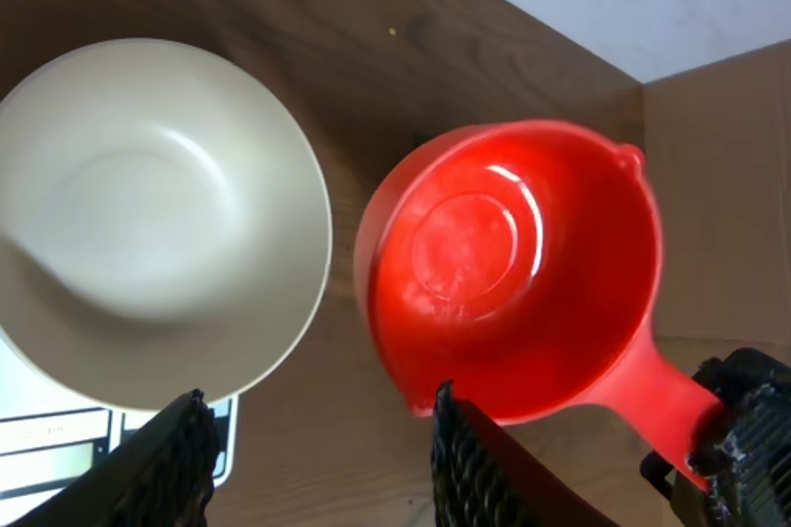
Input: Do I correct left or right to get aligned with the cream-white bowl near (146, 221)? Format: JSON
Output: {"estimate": "left"}
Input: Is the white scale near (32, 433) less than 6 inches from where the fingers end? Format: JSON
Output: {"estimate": false}
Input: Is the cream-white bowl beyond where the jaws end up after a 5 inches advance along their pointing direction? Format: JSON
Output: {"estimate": true}
